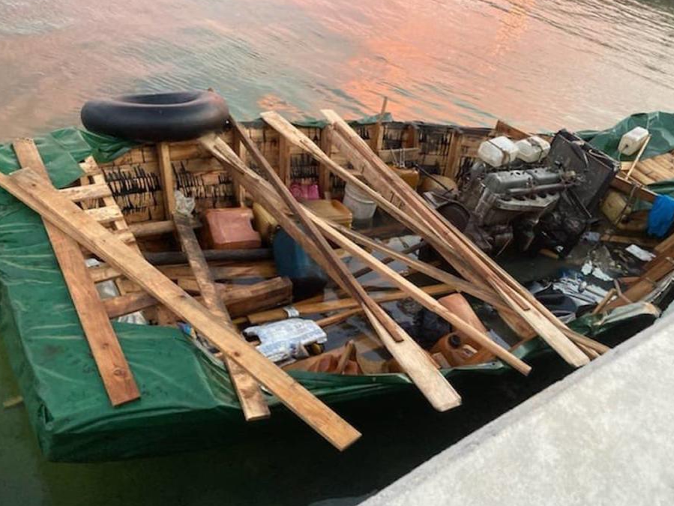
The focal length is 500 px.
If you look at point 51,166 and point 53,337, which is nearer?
point 53,337

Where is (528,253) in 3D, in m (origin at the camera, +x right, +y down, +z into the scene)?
(3.10, 0.00, 8.03)

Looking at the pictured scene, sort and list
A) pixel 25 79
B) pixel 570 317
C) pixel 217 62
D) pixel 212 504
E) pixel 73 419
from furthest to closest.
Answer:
pixel 217 62 → pixel 25 79 → pixel 570 317 → pixel 212 504 → pixel 73 419

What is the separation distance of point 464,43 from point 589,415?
1966 cm

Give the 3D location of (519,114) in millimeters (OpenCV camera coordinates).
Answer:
(5469, -4164, 14829)

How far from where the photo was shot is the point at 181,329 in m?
4.03

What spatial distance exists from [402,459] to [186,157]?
450 centimetres

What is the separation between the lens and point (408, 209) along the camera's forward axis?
6.00 m

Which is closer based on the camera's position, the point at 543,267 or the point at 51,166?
the point at 51,166

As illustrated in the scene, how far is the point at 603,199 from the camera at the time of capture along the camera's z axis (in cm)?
867

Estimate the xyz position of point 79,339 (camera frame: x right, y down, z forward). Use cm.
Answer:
(-185, 63, 359)

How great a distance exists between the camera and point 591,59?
19526mm

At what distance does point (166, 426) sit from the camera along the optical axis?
137 inches

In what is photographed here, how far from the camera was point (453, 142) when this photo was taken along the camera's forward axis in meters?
8.51

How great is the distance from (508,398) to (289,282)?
9.26ft

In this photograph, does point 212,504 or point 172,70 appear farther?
point 172,70

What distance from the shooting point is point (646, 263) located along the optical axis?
8192mm

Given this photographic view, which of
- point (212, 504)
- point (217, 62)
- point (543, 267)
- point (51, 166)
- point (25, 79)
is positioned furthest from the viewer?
point (217, 62)

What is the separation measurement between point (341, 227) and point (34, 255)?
3051 millimetres

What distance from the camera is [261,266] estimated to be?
6062 mm

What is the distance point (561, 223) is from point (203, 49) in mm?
11435

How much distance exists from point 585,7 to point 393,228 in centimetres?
2602

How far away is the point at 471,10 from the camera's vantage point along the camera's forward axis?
2268 cm
